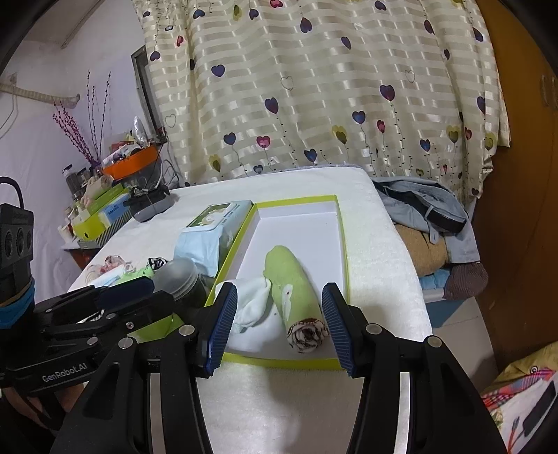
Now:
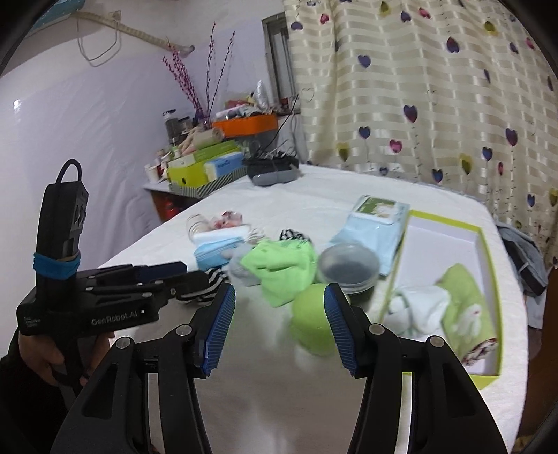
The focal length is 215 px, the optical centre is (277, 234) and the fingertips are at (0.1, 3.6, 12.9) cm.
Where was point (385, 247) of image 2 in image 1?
[210, 252]
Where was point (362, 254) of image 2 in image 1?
[179, 265]
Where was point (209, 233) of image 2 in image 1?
[98, 279]
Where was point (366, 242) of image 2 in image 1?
[195, 253]
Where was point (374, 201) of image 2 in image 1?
[210, 209]
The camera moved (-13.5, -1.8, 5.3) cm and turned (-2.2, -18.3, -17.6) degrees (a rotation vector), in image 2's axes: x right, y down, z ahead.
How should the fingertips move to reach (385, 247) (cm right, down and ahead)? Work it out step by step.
In image 1: (210, 252)
Lens distortion: too large to triangulate
Depth ≈ 24.4 cm
Right of the camera ≈ 13.4 cm
Down from the camera ≈ 1.7 cm
Offset = (right, down, depth) - fingertips = (13.4, 1.7, 24.4) - (0.1, 3.6, 12.9) = (13.3, -1.9, 11.5) cm
Between the fingers? no
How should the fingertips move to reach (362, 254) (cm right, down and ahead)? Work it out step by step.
In image 1: (179, 265)
Lens distortion: too large to triangulate
Depth ≈ 22.6 cm
Right of the camera ≈ 9.5 cm
Down from the camera ≈ 2.3 cm
Offset = (right, down, depth) - fingertips = (9.5, 2.3, 22.6) - (0.1, 3.6, 12.9) = (9.4, -1.3, 9.7) cm
Between the fingers? no
